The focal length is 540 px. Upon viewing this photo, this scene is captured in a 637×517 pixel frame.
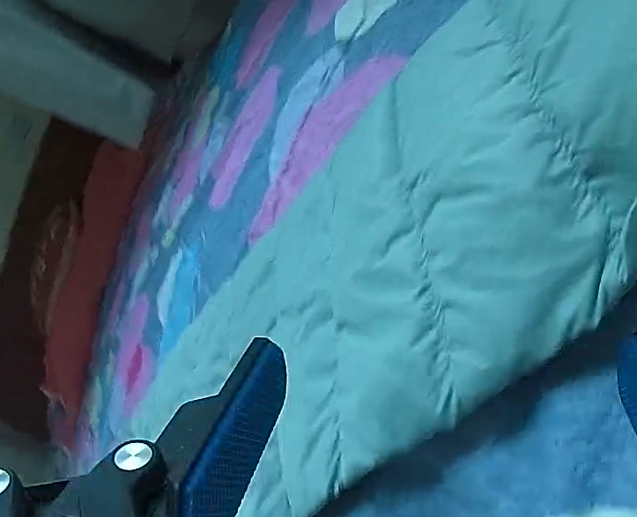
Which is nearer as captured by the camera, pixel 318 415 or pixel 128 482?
pixel 128 482

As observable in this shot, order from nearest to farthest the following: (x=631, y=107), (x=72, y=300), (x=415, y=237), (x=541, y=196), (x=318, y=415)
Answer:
(x=631, y=107)
(x=541, y=196)
(x=415, y=237)
(x=318, y=415)
(x=72, y=300)

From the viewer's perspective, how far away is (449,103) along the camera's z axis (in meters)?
0.15

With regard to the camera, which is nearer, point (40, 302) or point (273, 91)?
point (273, 91)

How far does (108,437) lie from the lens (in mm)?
726

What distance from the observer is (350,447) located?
15.6cm

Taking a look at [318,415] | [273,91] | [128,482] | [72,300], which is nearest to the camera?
[128,482]

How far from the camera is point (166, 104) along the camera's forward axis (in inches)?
57.67

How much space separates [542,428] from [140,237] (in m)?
0.91

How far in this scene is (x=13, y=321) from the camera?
1.73m

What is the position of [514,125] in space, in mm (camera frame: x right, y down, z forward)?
(49, -34, 128)

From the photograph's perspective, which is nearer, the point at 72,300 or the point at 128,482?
the point at 128,482

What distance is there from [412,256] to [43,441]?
2125 mm

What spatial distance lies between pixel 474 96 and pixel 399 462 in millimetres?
113

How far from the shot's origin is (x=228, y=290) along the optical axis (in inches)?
12.27

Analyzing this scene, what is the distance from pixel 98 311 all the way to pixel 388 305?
4.554 feet

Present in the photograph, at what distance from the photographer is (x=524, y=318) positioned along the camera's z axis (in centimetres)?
11.7

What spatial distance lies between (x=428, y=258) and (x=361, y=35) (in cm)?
17.6

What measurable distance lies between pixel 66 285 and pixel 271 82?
124.3 centimetres

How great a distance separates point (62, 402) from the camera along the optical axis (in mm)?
1675

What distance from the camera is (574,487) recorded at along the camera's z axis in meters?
0.10

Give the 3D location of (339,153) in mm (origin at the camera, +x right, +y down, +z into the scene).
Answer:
(8, -43, 220)

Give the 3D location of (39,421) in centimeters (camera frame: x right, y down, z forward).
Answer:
(-109.5, 62.1, 180.3)
